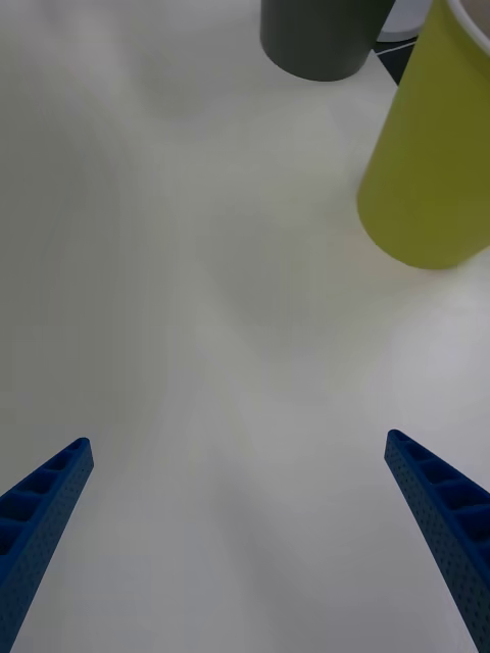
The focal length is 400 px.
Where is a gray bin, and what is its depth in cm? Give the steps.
Position in the image: (320, 42)
Opposite edges: (260, 41), (376, 41)
Size in the image = 376 − 260 = 116 px
Actual size ≈ 15.3 cm
Distance from the camera = focal length × actual size / size in the image = 400 × 15.3 / 116 = 52.8 cm
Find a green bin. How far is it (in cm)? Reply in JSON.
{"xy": [429, 172], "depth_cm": 33.8}
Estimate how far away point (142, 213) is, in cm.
44.0
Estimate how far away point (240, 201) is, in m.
0.46
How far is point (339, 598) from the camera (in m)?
0.33
